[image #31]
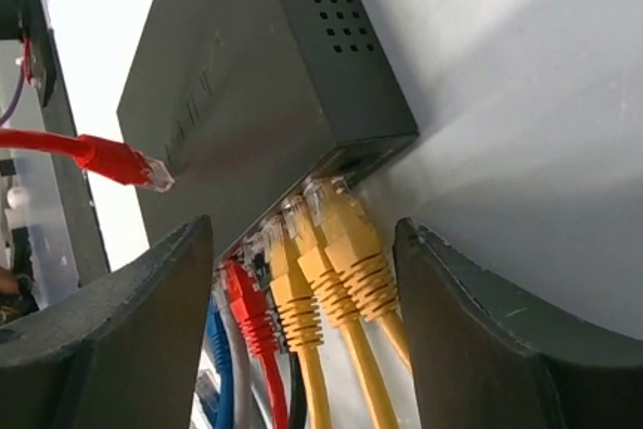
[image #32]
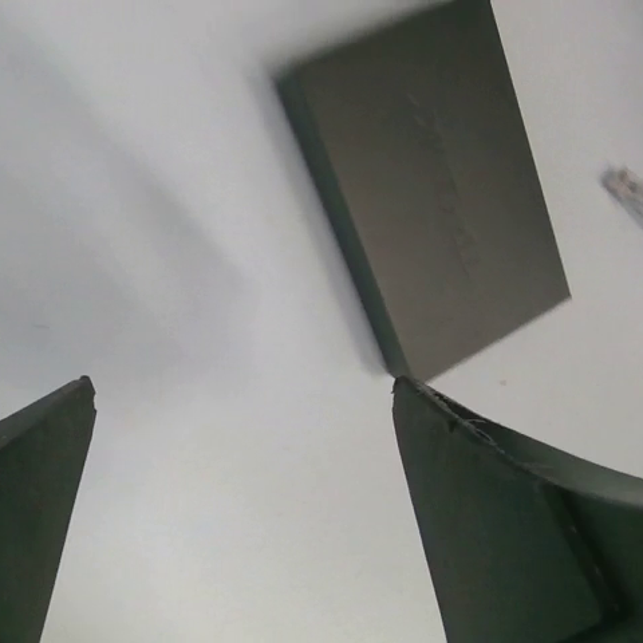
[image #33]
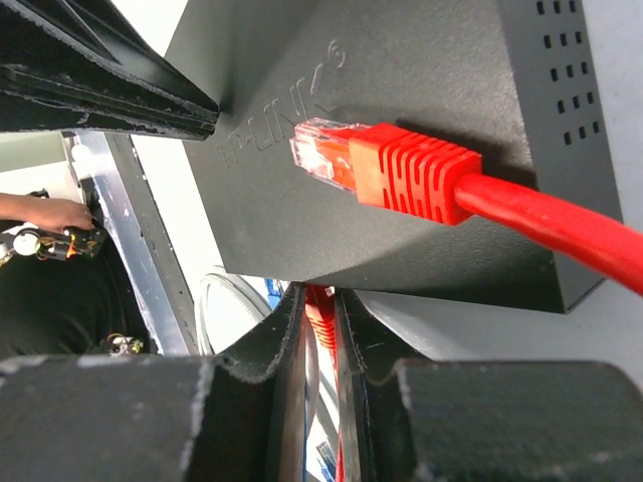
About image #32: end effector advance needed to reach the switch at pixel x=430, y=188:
12 centimetres
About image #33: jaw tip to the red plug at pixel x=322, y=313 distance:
1 centimetre
